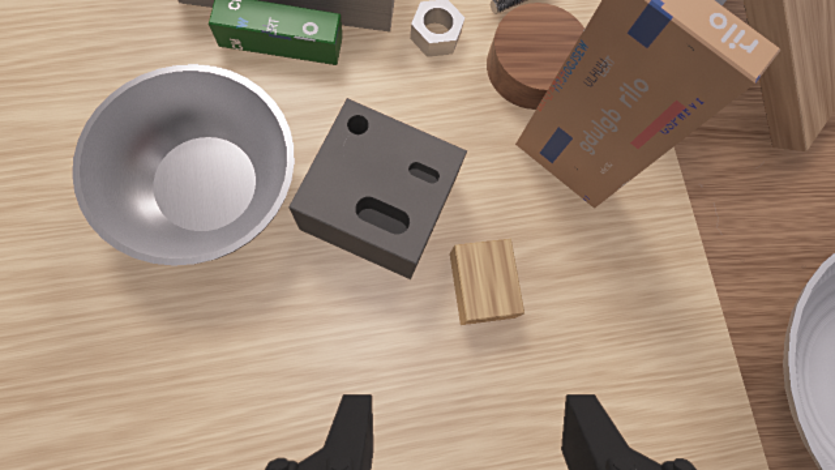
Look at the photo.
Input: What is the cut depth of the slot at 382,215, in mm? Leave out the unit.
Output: 18
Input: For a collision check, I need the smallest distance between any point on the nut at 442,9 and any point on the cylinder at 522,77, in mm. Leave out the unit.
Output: 18
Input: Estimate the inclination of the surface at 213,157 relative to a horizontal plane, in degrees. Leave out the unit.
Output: 0
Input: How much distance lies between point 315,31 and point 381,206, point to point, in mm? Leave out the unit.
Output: 102
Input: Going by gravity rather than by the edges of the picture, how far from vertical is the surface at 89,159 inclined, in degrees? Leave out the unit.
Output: 16
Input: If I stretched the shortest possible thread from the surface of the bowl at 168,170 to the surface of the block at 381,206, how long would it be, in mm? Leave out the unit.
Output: 4
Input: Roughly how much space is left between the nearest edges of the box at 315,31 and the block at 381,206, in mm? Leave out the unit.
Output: 40
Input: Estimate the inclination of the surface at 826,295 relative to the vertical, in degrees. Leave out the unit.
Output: 51
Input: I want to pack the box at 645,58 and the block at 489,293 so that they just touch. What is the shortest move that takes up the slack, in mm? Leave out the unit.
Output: 49
